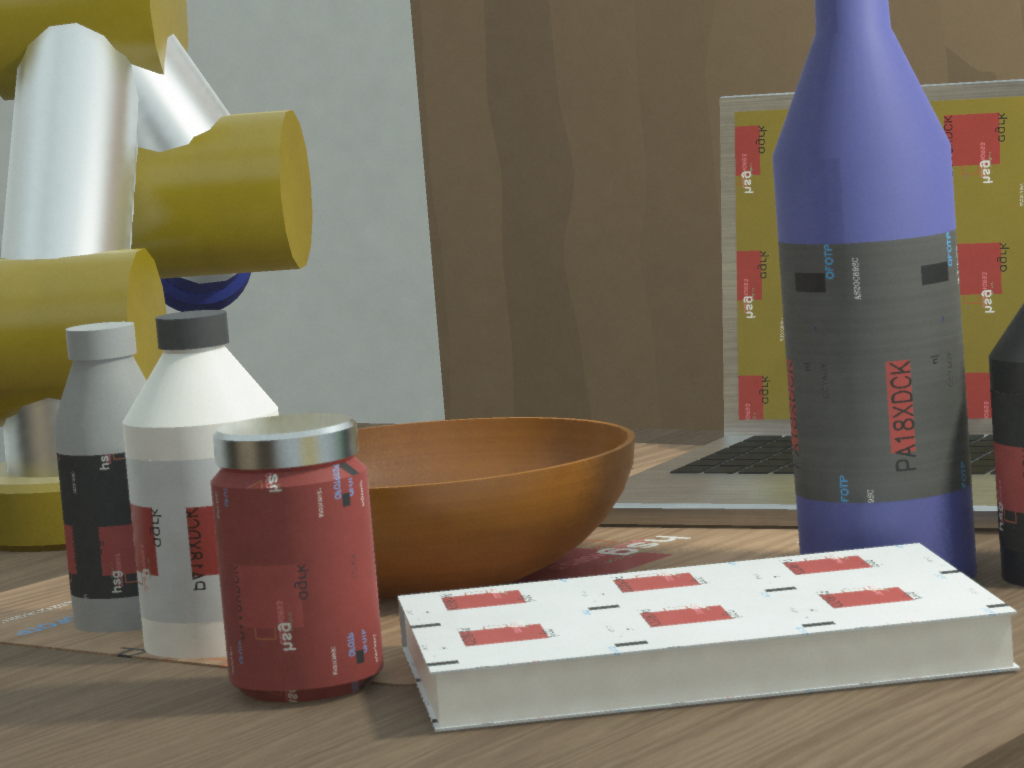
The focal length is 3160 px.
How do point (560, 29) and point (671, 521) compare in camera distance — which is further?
point (560, 29)

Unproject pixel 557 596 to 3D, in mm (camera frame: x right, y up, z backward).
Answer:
(18, -85, -1273)

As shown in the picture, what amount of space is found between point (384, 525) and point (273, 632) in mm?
148

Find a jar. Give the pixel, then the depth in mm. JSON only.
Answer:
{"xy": [296, 557], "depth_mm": 1209}

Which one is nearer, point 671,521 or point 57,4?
point 671,521

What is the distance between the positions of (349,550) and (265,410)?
0.124 metres

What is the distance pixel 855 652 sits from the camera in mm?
1173

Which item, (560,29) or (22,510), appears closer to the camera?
(22,510)

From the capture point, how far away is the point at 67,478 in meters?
1.385

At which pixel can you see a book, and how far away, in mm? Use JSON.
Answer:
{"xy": [699, 635], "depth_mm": 1179}

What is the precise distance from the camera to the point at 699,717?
1.151 meters

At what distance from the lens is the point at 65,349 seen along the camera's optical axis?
63.21 inches

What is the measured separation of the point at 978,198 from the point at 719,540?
0.284 metres

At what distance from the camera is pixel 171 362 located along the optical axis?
4.334 ft

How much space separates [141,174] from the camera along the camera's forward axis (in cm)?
170.7

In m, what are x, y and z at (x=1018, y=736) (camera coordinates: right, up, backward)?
(0.175, -0.122, -1.096)

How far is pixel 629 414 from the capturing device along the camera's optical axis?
2035mm

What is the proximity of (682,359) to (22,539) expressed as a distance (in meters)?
0.542

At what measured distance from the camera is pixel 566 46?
2.020 metres
